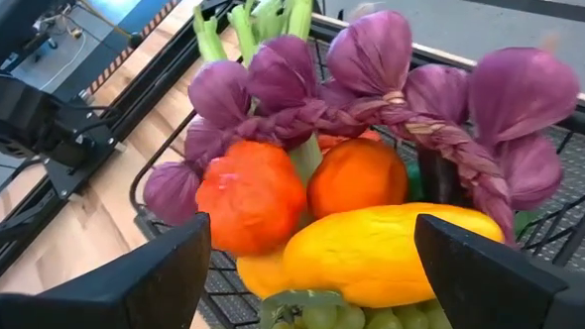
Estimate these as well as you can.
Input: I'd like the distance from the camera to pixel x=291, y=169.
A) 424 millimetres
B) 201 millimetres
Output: B)
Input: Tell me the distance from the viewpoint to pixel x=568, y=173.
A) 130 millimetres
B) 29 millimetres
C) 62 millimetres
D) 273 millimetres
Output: D)
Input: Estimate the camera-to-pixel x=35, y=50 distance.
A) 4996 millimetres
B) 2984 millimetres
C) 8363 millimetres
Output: B)
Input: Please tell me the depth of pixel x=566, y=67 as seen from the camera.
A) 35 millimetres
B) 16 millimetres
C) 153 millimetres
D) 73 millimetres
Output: C)
